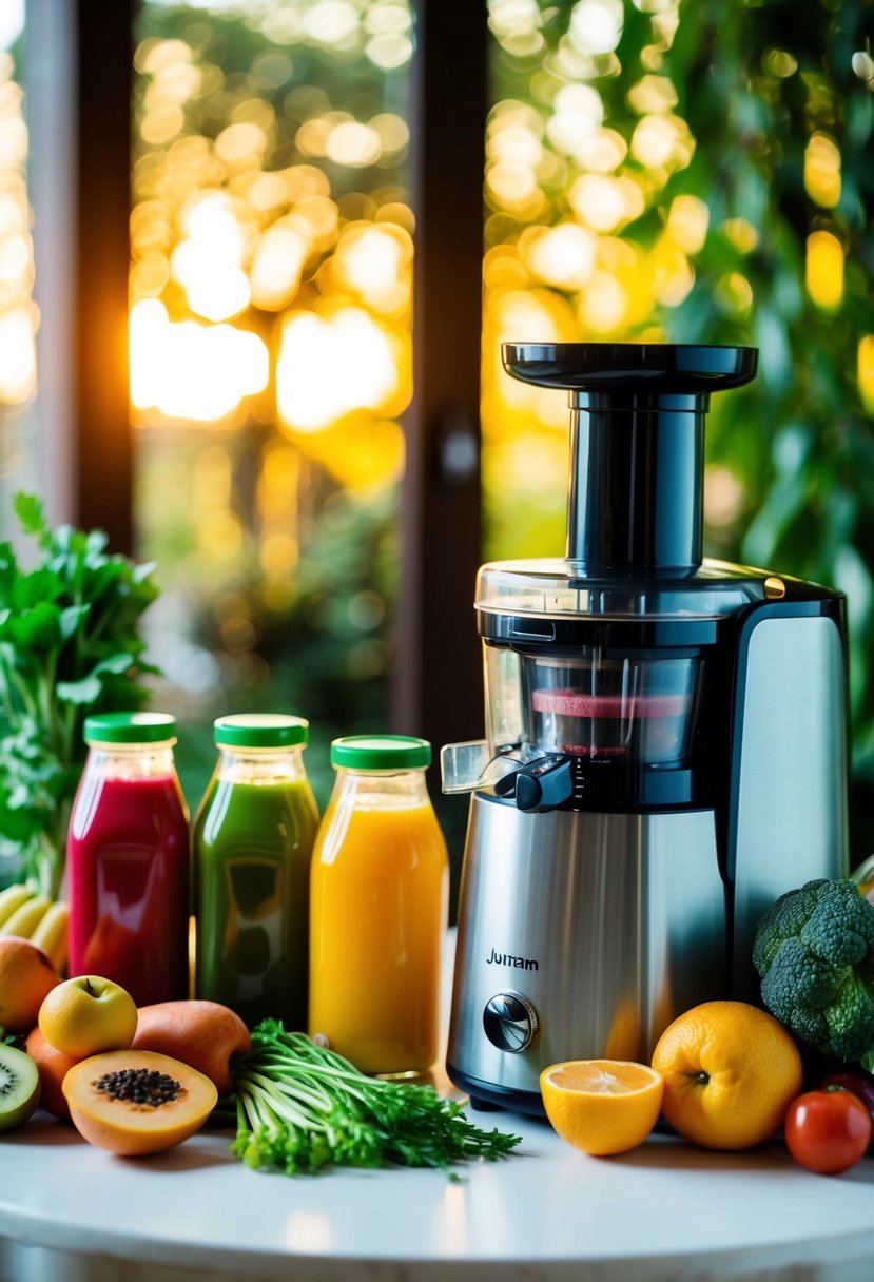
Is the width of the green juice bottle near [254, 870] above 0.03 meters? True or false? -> true
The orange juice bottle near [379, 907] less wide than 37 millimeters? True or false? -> false
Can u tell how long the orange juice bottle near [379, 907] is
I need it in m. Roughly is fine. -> about 0.20 meters
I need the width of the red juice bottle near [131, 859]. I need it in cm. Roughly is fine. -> about 7 centimeters
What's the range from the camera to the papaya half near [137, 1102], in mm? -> about 1169 millimeters
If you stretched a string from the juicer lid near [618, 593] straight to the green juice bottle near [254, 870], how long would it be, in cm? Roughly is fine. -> about 28 centimeters
